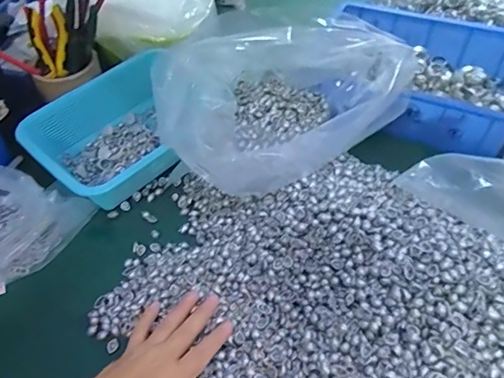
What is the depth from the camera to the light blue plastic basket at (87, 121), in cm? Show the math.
Edge pixels: (14, 133), (158, 52)
True size across the view ≈ 23.9 cm
Apparent size = √((158 − 14)² + (133 − 52)²) = 165 px
Focal length ≈ 440 px
Distance = focal length × true size / apparent size = 440 × 23.9 / 165 = 63.7 cm
